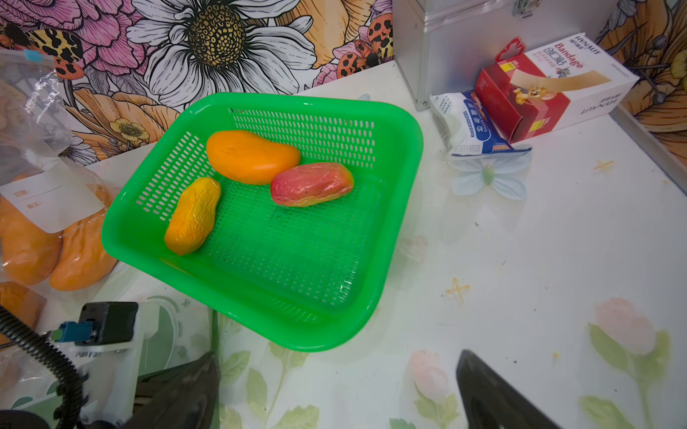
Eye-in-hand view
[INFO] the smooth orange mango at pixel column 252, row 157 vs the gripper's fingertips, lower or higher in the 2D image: higher
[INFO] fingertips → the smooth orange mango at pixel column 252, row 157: 31.7 centimeters
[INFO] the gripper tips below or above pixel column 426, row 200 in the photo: below
